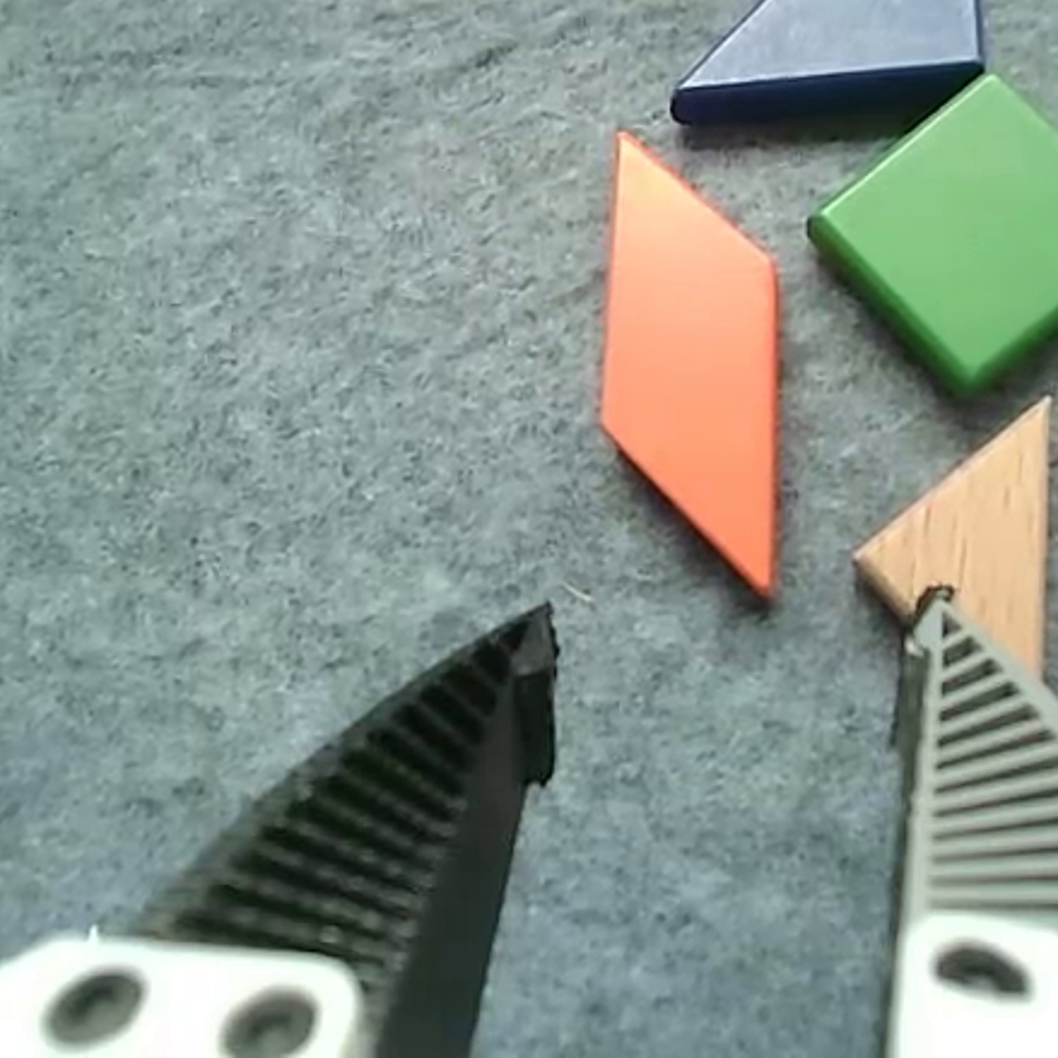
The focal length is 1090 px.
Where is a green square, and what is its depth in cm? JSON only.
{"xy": [986, 227], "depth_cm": 15.4}
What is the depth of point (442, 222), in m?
0.183
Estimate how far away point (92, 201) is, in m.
0.199
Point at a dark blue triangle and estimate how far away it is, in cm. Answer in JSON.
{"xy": [861, 10], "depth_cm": 16.6}
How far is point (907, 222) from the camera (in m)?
0.157
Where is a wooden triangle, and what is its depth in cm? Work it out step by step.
Pixel: (982, 538)
Opposite edges: (879, 530), (1047, 535)
Size in pixels = √((1047 - 879)² + (535 - 530)²) = 168 px
True size ≈ 2.2 cm
Distance = focal length · true size / size in pixels = 1090 · 2.2 / 168 = 14.3 cm
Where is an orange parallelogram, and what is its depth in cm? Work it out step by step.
Pixel: (692, 362)
Opposite edges: (603, 366), (779, 366)
Size in pixels = 779 - 603 = 176 px
True size ≈ 2.6 cm
Distance = focal length · true size / size in pixels = 1090 · 2.6 / 176 = 16.1 cm
